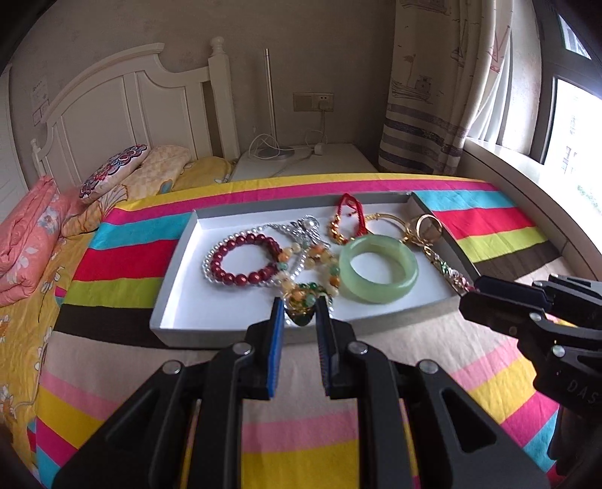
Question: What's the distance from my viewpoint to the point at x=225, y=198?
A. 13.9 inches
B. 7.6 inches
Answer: A. 13.9 inches

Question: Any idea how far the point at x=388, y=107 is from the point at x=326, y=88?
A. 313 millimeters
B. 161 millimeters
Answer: A. 313 millimeters

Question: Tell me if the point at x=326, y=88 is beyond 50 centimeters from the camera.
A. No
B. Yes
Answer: B. Yes

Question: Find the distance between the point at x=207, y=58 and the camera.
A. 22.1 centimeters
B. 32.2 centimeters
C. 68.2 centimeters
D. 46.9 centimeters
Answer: C. 68.2 centimeters

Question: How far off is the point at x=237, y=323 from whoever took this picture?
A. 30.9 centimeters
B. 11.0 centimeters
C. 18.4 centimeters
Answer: C. 18.4 centimeters

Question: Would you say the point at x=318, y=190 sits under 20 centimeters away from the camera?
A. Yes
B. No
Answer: B. No

